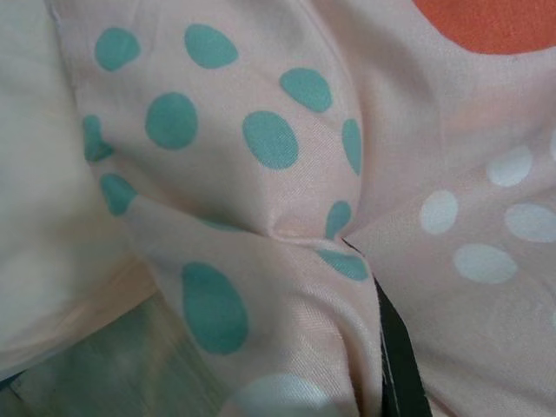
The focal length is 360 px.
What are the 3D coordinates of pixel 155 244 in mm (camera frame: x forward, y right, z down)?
(69, -25, 7)

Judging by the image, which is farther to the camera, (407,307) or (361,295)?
(407,307)

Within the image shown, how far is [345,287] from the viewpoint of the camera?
0.067 meters

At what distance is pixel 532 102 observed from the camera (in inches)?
3.51

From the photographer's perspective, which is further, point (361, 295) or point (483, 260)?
point (483, 260)

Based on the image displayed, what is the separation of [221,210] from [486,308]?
70 mm

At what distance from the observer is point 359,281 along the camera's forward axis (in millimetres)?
72

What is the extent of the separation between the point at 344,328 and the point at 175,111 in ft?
0.173

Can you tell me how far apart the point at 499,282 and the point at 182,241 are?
0.261 ft

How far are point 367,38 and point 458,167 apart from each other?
4.2 cm

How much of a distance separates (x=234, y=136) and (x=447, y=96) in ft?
0.172

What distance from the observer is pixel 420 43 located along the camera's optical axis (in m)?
0.080

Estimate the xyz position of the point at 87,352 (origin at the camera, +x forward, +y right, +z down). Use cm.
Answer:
(12.2, -6.8, 5.0)

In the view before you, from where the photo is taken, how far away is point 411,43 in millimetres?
81

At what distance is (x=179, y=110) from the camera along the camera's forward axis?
0.069 meters

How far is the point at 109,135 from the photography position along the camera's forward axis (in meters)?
0.076

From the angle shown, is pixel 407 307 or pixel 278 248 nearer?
pixel 278 248

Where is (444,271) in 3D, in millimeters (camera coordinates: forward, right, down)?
(94, 44, 17)

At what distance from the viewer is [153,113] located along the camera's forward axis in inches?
2.81

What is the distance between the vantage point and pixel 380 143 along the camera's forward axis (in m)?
0.089
